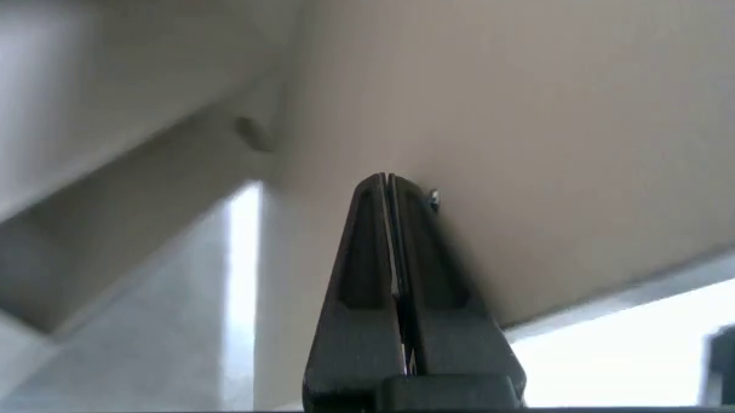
> Could you estimate how far the surface at (147, 69) is from the camera (centimeters)?
34.0 centimeters
> As seen in the photo, which lies farther from the camera: the surface at (168, 28) or the surface at (119, 244)?
the surface at (119, 244)
> Estimate depth: the surface at (112, 333). Give it in centimeters.
54.2 centimeters
